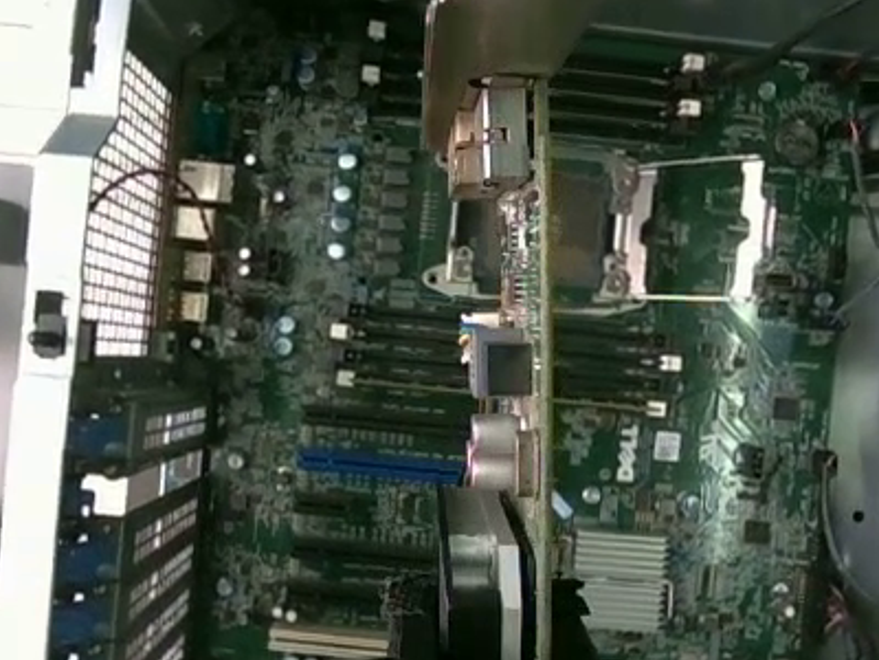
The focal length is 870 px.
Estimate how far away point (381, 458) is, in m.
0.40
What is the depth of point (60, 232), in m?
0.25
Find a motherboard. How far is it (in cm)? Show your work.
Location: (339, 282)
Endpoints: (200, 343), (832, 383)
Size in the image = √((832 - 200)² + (383 - 343)²) = 633 px
True size ≈ 29.3 cm
Depth = focal length × true size / size in the image = 870 × 29.3 / 633 = 40.3 cm
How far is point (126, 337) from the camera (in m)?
0.34
